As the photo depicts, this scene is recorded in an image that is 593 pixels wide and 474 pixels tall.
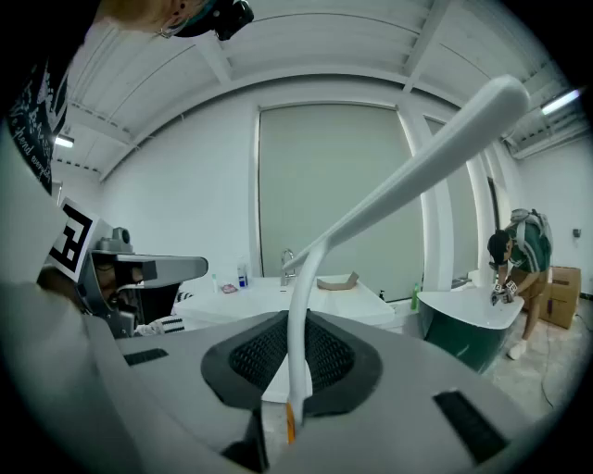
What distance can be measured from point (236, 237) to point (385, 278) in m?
1.314

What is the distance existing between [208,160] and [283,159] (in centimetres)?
68.9

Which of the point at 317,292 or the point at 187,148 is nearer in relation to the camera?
the point at 317,292

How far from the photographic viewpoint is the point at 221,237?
1.041 metres

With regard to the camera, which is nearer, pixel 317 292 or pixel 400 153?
pixel 317 292

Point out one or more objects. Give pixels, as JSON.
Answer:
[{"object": "squeegee", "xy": [370, 204]}]

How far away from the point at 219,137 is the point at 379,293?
2079 millimetres

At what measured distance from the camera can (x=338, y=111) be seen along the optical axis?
1.145m

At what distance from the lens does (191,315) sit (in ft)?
1.741

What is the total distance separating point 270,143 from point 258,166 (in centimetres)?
27.0

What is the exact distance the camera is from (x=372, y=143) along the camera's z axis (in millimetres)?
1114

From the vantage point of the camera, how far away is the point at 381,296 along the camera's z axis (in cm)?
110.8

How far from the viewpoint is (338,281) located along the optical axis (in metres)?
0.974

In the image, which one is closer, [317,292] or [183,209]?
[317,292]

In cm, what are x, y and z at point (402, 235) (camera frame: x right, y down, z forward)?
(95.1, -1.9, 108.7)

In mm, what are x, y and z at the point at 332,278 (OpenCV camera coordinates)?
(271, 311, 1034)

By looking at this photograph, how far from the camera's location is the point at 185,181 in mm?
1071

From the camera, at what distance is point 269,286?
3.125ft
